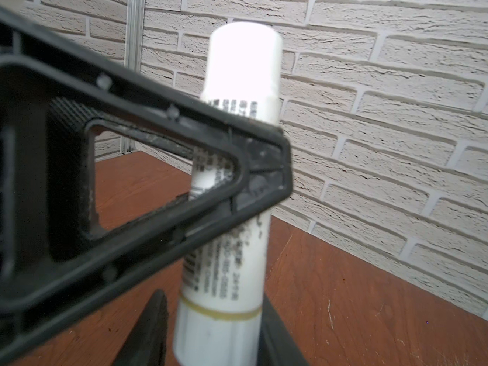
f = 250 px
[request] depth of the white glue stick
A) 0.064 m
B) 0.113 m
C) 0.036 m
[reply] A) 0.064 m
[request] Sideways move to line up with the white glue stick, please. Give it in m.
[reply] 0.004 m right.
